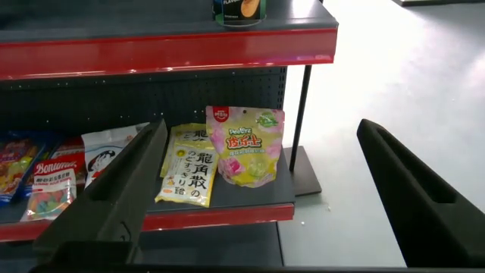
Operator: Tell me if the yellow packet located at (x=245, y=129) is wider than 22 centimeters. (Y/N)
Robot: N
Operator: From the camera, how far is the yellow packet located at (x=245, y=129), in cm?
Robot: 54.7 centimeters.
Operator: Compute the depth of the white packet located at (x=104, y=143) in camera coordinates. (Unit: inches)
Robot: 26.7 inches.
